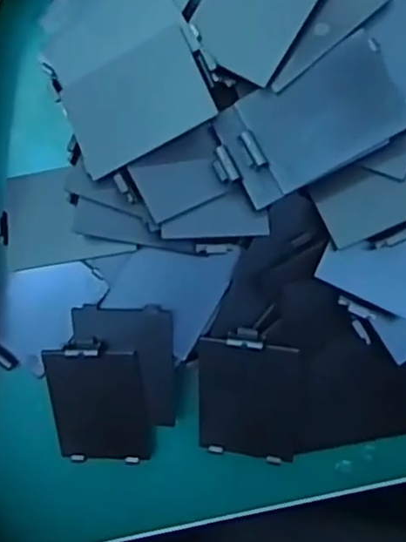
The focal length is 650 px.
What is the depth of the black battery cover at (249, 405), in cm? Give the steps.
Endpoints: (249, 338), (249, 455)
Physical size: about 5.4 cm
Size in pixels = 455 - 338 = 117 px
Depth = focal length * physical size / size in pixels = 650 * 5.4 / 117 = 30.0 cm
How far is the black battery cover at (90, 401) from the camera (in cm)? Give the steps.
Endpoints: (94, 339), (118, 459)
Physical size: about 5.8 cm
Size in pixels = sqrt((118 - 94)^2 + (459 - 339)^2) = 122 px
Depth = focal length * physical size / size in pixels = 650 * 5.8 / 122 = 30.9 cm
